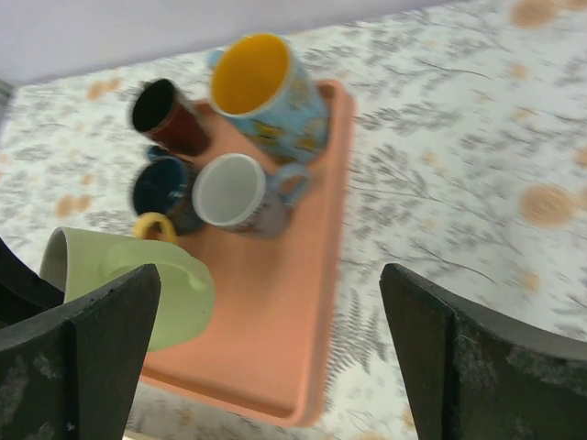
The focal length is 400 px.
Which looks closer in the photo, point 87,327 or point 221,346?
point 87,327

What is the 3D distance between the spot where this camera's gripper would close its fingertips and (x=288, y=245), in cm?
26.3

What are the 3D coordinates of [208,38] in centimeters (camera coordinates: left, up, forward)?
(12.0, 25.6, 55.2)

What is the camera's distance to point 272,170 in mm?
445

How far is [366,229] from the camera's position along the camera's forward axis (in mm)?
402

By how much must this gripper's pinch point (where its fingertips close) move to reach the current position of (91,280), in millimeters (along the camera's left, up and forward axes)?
(99, -12, 56)

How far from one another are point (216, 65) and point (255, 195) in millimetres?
126

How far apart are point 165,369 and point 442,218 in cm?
32.6

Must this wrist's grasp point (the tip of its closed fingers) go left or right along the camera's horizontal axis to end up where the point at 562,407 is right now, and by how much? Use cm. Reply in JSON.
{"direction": "right", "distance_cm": 4.9}

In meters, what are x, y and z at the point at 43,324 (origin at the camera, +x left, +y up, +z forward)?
(0.057, -0.024, 0.086)

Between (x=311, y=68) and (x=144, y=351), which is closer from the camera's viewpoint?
(x=144, y=351)

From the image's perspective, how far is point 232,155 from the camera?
0.359 metres

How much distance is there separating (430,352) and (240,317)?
1.049 ft

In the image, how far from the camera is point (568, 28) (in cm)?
38.8

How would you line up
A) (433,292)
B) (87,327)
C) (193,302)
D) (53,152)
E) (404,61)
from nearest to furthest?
(87,327), (433,292), (193,302), (404,61), (53,152)

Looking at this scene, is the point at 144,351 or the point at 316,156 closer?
the point at 144,351

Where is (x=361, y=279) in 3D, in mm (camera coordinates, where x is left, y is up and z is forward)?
(-66, -57, 389)

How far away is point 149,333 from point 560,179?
1.186ft

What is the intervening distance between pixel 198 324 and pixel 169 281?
47 mm

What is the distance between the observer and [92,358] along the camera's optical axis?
0.303 ft

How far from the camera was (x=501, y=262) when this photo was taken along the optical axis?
0.349 meters

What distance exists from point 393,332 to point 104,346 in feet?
0.307

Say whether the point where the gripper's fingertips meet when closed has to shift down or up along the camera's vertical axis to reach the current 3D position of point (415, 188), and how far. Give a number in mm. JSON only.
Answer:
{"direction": "up", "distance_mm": 51}

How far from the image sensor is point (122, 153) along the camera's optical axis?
22.44 inches

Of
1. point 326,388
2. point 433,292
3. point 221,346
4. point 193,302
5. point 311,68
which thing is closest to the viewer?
point 433,292

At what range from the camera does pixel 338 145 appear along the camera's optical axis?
1.329ft

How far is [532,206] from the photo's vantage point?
35.4 cm
